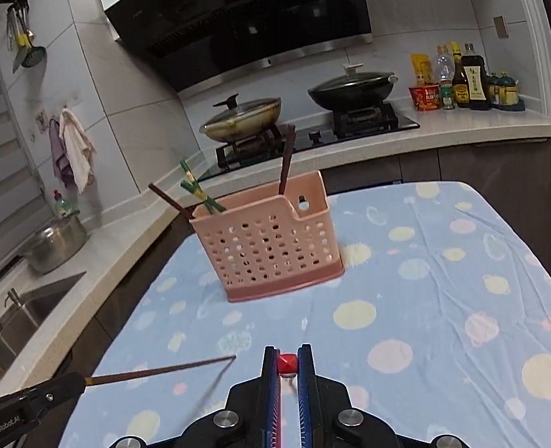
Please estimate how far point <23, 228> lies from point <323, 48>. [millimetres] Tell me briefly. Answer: Somewhere around 1388 mm.
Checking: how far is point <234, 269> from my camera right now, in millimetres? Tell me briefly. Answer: I'd estimate 449 mm.
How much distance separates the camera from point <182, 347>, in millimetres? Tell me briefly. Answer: I'd estimate 411 mm.
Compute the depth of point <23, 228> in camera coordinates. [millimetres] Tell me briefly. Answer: Roughly 933 mm.
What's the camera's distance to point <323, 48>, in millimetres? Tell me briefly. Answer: It's roughly 1192 mm from the lens.
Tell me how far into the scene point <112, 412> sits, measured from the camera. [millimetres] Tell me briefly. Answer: It's roughly 328 mm from the lens.
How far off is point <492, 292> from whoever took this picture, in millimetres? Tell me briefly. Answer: The camera is 315 mm from point <492, 292>.
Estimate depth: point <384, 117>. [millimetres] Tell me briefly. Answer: I'd say 1026 mm.
